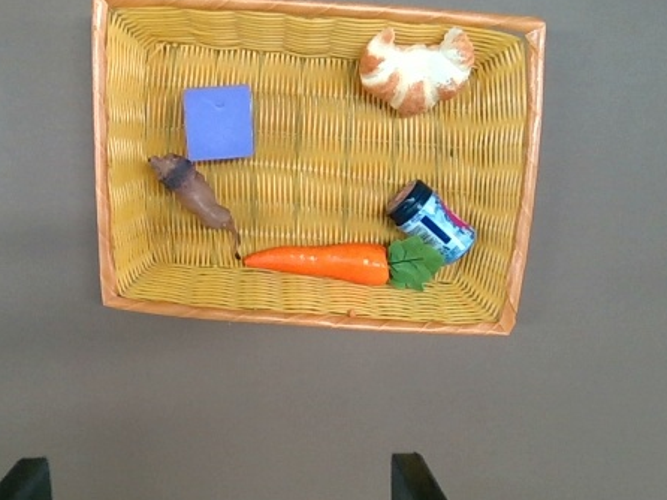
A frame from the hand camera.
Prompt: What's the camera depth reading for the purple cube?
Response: 0.509 metres

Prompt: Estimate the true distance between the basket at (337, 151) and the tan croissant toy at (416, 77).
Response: 0.106 metres

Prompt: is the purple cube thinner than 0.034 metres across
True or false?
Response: false

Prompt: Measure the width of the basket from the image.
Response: 0.394 metres

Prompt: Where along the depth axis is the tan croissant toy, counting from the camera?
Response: 0.508 metres

